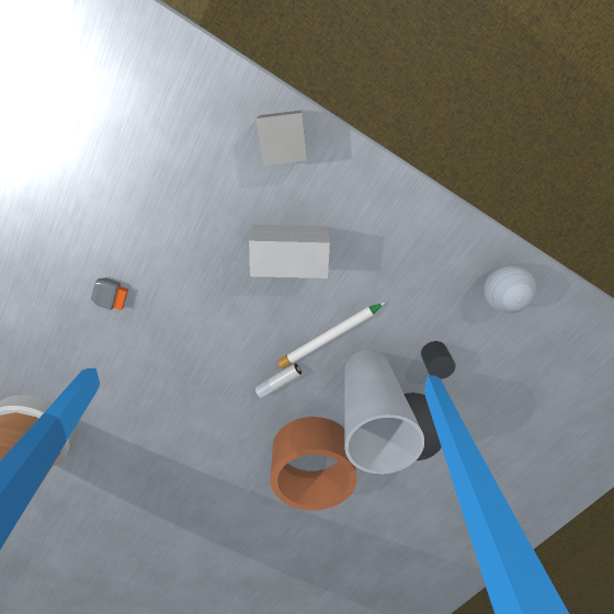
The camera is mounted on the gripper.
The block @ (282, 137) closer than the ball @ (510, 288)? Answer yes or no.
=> yes
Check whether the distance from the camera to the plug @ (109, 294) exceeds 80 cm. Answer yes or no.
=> no
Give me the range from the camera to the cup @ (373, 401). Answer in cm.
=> 36.5 cm
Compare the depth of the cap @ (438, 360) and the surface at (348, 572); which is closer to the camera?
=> the cap @ (438, 360)
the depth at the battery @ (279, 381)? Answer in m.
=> 0.446 m
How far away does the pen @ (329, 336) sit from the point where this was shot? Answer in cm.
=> 42.7 cm
